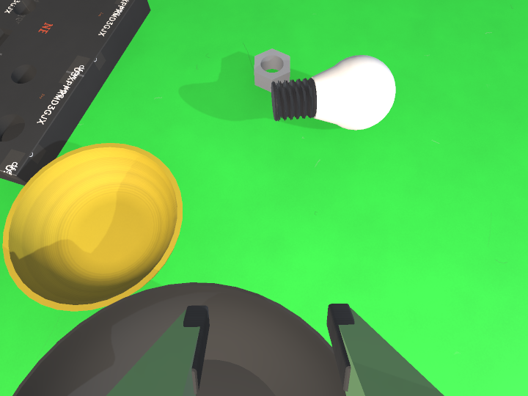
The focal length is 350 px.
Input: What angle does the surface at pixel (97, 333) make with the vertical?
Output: Approximately 13 degrees.
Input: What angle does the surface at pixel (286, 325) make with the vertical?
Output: Approximately 20 degrees.
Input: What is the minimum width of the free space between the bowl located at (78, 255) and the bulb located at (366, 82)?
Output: Approximately 7.3 cm.
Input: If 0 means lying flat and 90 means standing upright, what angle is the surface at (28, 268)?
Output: Approximately 61 degrees.
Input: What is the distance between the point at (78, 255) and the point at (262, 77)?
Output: Approximately 16.7 cm.
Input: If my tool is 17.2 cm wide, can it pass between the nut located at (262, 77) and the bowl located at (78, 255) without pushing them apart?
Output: No.
